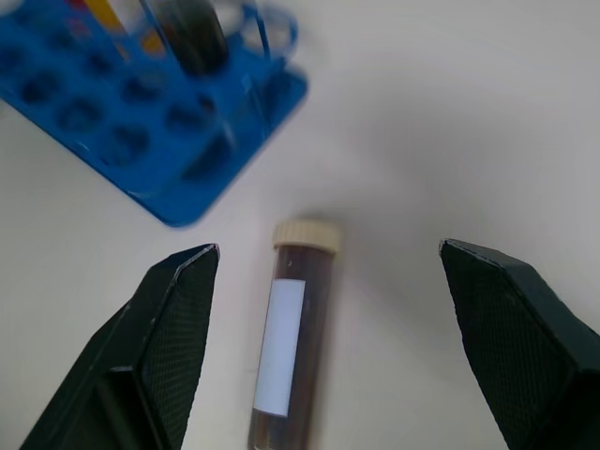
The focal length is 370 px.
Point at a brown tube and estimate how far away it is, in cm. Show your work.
Position in the image: (286, 352)
Opposite edges: (264, 333), (321, 340)
Size in pixels = √((321 - 264)² + (340 - 333)²) = 57 px
True size ≈ 2.7 cm
Depth = focal length × true size / size in pixels = 370 × 2.7 / 57 = 17.5 cm
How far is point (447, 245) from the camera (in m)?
0.098
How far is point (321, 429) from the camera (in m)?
0.168
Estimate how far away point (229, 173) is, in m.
0.227
